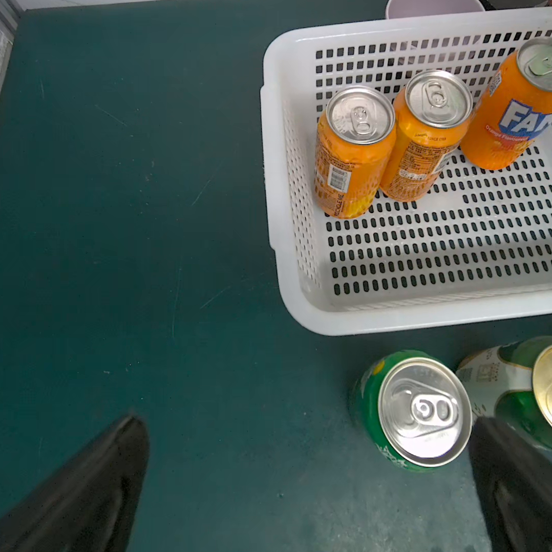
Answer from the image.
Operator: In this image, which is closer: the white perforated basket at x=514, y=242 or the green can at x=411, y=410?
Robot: the green can
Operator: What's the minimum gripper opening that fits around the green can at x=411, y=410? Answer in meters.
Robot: about 0.061 meters
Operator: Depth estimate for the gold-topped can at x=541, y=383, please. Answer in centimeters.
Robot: about 20.6 centimeters
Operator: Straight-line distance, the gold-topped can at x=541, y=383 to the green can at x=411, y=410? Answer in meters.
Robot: about 0.081 meters
